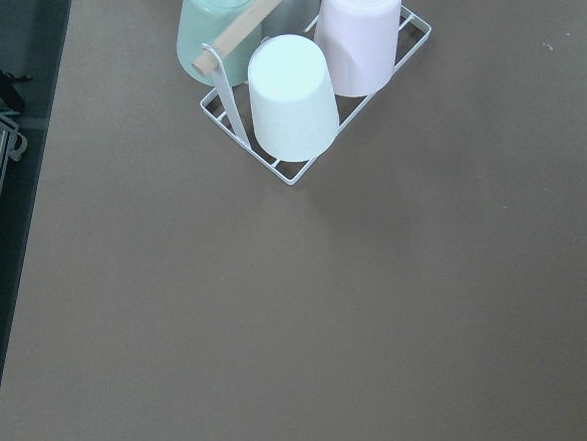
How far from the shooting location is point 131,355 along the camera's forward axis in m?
0.451

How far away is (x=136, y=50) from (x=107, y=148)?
0.118 metres

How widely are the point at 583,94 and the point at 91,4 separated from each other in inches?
21.67

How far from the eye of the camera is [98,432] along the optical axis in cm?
43.7

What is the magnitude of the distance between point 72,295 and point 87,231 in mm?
66

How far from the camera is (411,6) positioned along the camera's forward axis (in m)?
0.517

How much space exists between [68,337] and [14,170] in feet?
3.685

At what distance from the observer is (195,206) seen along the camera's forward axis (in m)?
0.479

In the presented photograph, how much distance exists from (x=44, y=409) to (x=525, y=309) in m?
0.467

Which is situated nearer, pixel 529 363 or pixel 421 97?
pixel 529 363

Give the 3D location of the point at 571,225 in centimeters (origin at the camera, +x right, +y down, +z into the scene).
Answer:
(27.1, 0.5, 45.9)

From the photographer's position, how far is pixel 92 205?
0.484 meters

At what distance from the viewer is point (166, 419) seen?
437 mm

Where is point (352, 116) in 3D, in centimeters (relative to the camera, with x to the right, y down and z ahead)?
(6.2, -10.9, 48.8)

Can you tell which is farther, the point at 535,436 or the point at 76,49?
the point at 76,49

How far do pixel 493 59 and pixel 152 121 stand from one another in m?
0.371

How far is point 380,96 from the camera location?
496mm

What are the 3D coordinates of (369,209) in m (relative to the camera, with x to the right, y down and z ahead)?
(0.077, -0.011, 0.471)

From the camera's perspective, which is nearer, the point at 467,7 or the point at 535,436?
the point at 535,436

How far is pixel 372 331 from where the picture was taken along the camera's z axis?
0.446 meters

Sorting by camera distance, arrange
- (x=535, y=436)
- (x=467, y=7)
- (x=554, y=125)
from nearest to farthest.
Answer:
1. (x=535, y=436)
2. (x=554, y=125)
3. (x=467, y=7)

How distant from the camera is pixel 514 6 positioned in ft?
1.677

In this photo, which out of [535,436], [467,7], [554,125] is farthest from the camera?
[467,7]
